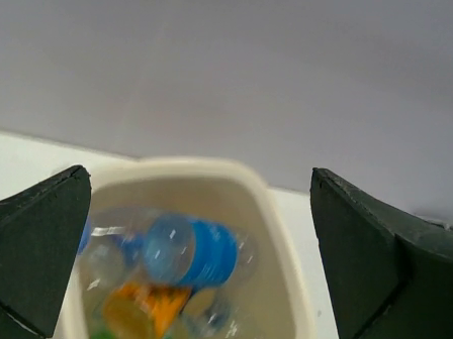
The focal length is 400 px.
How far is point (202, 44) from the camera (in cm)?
46.1
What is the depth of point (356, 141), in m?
0.62
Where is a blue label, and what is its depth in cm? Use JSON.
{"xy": [212, 267], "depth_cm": 35.0}
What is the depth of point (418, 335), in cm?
7.2
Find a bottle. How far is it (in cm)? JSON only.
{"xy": [198, 253], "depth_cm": 33.9}
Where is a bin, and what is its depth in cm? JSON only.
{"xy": [223, 192], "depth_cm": 40.6}
